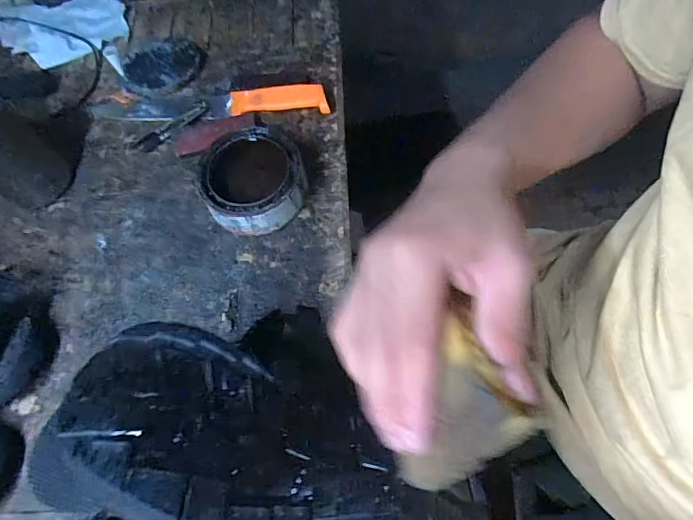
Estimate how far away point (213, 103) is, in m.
0.553
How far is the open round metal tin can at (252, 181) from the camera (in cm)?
49.4
